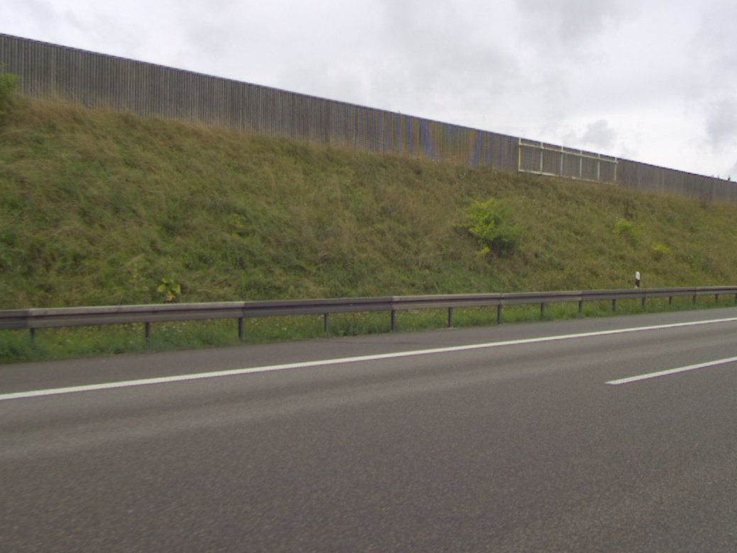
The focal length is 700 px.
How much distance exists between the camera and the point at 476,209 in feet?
93.6

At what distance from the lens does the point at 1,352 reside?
1080 cm

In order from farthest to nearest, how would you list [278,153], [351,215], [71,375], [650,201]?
[650,201] → [278,153] → [351,215] → [71,375]

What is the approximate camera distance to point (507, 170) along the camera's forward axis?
36.2m

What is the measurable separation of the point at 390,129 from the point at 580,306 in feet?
46.4

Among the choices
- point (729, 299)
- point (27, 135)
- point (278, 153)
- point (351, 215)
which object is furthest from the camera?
point (729, 299)

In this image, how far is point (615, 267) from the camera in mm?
31709

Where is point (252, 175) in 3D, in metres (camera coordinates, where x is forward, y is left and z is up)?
(23.65, 3.93, 3.26)

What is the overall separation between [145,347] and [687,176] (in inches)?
1959

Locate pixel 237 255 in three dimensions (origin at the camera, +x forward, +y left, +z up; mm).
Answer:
(19363, 3605, 554)

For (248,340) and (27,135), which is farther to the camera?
(27,135)

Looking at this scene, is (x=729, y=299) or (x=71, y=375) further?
(x=729, y=299)

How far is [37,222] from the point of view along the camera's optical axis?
1687cm

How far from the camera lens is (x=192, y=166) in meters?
22.6

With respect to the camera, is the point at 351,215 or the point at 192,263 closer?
the point at 192,263

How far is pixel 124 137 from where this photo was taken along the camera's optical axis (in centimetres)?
2206

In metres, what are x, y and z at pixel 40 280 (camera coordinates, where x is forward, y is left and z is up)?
(15.17, 7.11, -0.07)

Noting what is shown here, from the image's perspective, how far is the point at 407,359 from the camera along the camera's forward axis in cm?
1117

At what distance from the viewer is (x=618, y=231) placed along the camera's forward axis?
36.3 m

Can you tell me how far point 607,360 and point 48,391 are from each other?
26.3 feet

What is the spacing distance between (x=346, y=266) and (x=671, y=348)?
10843 millimetres

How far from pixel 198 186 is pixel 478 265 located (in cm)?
1040

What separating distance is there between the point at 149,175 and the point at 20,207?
441 cm
